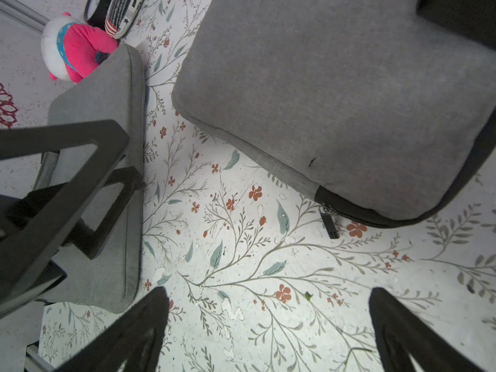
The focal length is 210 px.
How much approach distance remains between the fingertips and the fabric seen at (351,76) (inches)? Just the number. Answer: 4.3
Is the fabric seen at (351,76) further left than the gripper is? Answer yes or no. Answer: No
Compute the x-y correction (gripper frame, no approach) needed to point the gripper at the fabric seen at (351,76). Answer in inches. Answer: 2.3 right, 3.3 up
